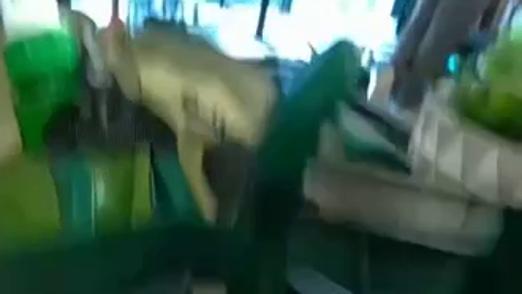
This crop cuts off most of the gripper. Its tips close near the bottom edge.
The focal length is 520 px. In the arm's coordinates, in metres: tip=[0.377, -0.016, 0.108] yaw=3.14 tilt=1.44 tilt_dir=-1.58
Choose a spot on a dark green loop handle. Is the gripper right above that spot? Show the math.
Dark green loop handle: at (260, 256)
Spot straight below the gripper: (238, 285)
Offset right in the picture ≈ 0.001 m
Offset up in the picture ≈ -0.009 m, ignoring height (the point only appears above the landing spot because of the viewpoint)
Picture right, in the arm's axes = (cos(yaw), sin(yaw)) = (cos(3.14), sin(3.14)) = (-1.000, 0.002)
Picture up, in the arm's axes = (-sin(yaw), cos(yaw)) = (-0.002, -1.000)
Move = offset right × picture right + offset up × picture up = 0.001 × (-1.000, 0.002) + (-0.009) × (-0.002, -1.000) = (-0.001, 0.009) m
New position = tip + move = (0.377, -0.016) + (-0.001, 0.009) = (0.376, -0.007) m
Distance to move = √((-0.001)² + 0.009²) = 0.009 m
Lined up (within 0.02 m)? 0.009 < 0.02, so yes
